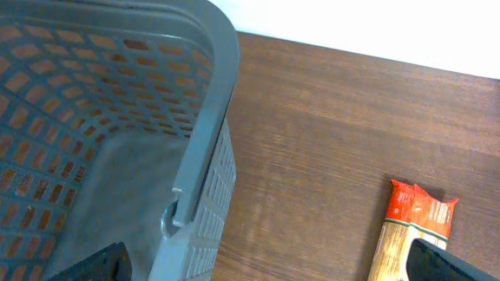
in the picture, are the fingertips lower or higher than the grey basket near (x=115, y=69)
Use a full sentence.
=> The fingertips are lower in the picture.
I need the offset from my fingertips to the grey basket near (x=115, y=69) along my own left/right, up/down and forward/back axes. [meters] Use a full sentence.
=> The move is 0.177 m left, 0.021 m up and 0.257 m forward.
